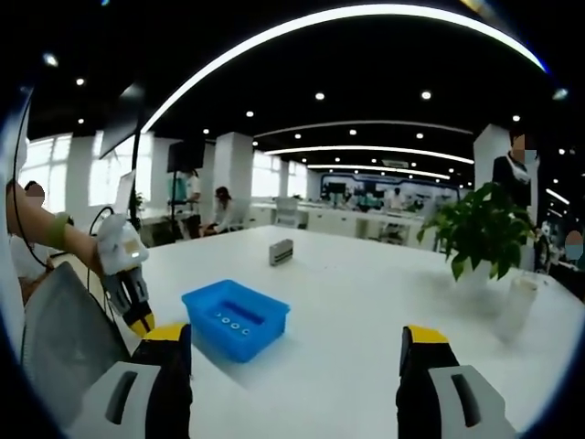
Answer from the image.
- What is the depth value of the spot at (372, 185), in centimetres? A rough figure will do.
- approx. 508 centimetres
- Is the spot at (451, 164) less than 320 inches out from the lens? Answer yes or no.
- yes
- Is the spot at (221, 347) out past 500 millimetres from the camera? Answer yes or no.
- no
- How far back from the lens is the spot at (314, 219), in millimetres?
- approx. 2989 millimetres
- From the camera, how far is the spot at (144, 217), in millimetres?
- approx. 1703 millimetres
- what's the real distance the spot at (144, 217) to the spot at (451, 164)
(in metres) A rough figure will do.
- approx. 6.57 metres
